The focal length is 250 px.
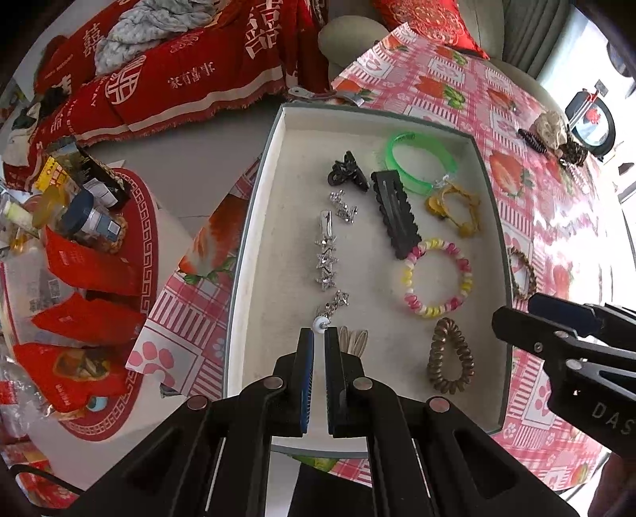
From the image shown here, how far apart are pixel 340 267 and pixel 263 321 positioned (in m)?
0.07

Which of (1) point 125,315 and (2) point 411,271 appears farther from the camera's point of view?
(1) point 125,315

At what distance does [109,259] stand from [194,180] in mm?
626

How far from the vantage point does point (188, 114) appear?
0.81 metres

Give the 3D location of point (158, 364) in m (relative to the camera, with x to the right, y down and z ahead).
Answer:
(-0.127, 0.071, 0.150)

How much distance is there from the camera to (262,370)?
0.552 ft

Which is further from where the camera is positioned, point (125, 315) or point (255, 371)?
point (125, 315)

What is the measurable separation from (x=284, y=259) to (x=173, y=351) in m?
0.12

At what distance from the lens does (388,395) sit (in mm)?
71

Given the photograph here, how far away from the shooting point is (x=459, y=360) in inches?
6.63

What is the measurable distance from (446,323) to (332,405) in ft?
0.43

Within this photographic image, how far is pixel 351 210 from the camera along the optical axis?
7.66 inches

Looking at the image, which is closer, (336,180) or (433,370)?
(433,370)

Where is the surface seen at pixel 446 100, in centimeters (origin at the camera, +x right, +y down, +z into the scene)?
(18.9, -25.8, 26.5)

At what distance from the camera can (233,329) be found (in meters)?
0.15

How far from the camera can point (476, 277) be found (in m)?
0.19

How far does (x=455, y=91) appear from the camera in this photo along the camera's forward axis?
278mm

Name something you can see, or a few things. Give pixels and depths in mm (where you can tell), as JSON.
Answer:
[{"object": "red-covered sofa", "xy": [179, 68]}, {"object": "white-bead earring", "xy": [320, 322]}, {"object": "shallow white tray", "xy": [254, 223], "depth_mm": 179}, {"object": "silver star clip", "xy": [327, 255], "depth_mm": 185}, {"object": "bronze coil hair tie", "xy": [451, 356]}]
